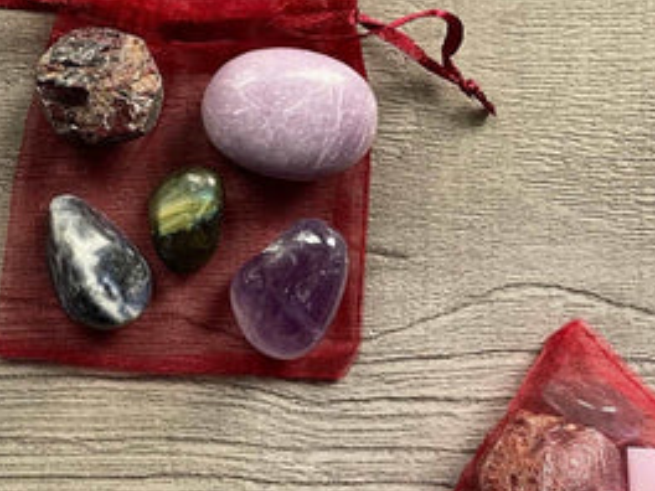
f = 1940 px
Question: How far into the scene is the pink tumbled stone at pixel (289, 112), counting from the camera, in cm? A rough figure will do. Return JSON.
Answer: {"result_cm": 37}

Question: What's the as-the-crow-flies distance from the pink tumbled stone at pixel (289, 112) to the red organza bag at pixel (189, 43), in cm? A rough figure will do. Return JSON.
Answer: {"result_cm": 3}

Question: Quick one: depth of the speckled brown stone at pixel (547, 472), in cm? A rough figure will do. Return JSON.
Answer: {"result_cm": 37}

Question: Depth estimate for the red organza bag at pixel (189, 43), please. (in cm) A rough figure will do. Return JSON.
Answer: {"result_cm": 39}

